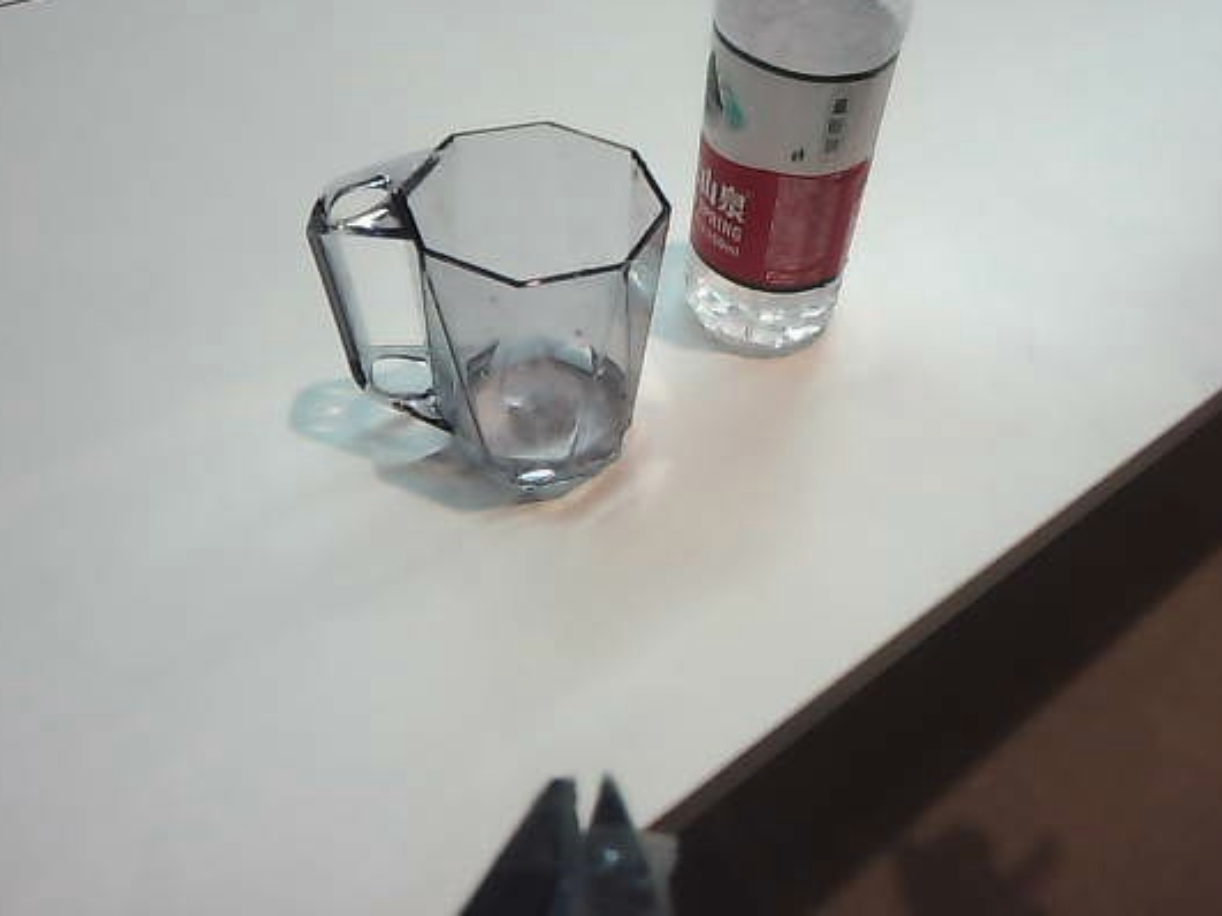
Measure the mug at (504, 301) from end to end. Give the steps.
Real size ≈ 10.4 cm
Endpoints: (318, 265), (648, 329)
Apparent size = √((648 − 318)² + (329 − 265)²) = 336 px
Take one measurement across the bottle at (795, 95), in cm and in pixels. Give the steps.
Real size ≈ 6.0 cm
Endpoints: (708, 83), (883, 107)
Apparent size = √((883 − 708)² + (107 − 83)²) = 177 px
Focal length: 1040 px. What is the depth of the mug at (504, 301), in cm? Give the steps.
Distance from the camera = focal length × real size / apparent size = 1040 × 10.4 / 336 = 32.2 cm
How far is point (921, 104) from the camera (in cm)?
56.6
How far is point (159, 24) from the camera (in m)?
0.557
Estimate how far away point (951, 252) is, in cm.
48.0
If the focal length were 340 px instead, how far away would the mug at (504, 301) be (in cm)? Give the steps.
Distance from the camera = focal length × real size / apparent size = 340 × 10.4 / 336 = 10.5 cm
